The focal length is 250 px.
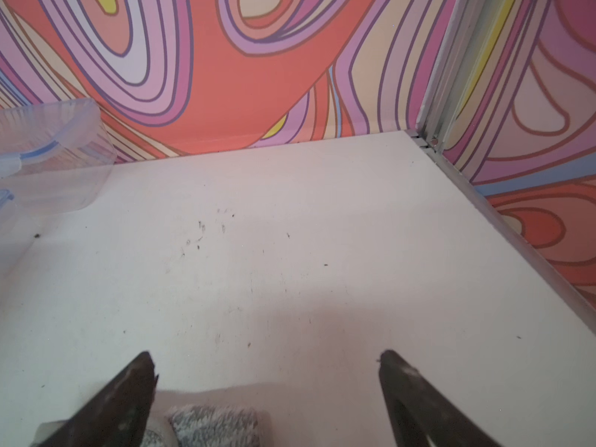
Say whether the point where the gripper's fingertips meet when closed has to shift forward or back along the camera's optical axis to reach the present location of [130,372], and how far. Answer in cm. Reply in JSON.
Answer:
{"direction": "back", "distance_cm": 1.9}

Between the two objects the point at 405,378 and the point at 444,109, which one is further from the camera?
the point at 444,109

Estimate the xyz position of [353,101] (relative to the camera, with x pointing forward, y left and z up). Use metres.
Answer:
(0.415, -0.085, 0.181)

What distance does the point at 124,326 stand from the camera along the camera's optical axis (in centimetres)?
19.6

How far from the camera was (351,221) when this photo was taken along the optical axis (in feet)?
0.93

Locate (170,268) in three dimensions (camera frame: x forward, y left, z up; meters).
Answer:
(0.237, 0.128, -0.042)

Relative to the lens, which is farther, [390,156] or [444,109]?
[444,109]

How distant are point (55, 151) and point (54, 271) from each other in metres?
0.13

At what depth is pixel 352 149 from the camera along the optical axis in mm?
385

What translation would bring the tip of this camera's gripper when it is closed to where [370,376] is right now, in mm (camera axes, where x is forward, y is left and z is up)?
(86, -61, -48)

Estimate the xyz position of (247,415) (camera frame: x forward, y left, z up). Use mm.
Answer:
(140, 29, -102)

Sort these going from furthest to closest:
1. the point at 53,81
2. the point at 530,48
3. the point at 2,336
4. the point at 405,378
the point at 53,81 → the point at 530,48 → the point at 2,336 → the point at 405,378

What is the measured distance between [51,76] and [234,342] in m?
0.44

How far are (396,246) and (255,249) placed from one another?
0.457ft

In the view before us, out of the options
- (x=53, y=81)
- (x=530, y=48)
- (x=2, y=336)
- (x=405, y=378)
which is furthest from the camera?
(x=53, y=81)

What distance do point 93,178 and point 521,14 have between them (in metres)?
0.54

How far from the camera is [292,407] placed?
0.541ft

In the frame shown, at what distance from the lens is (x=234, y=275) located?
0.23 m

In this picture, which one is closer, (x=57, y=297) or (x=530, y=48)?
(x=57, y=297)

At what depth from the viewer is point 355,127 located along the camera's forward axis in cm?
44.2

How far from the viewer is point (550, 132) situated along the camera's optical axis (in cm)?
28.1

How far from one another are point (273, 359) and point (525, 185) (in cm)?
32.1

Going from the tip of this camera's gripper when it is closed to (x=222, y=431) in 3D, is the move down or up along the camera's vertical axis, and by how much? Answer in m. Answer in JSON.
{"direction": "down", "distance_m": 0.056}

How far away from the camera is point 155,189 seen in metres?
0.33

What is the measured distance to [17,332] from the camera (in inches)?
7.38

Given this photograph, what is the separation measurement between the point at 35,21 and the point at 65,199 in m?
0.22

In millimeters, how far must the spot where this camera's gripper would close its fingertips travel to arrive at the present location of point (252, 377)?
98
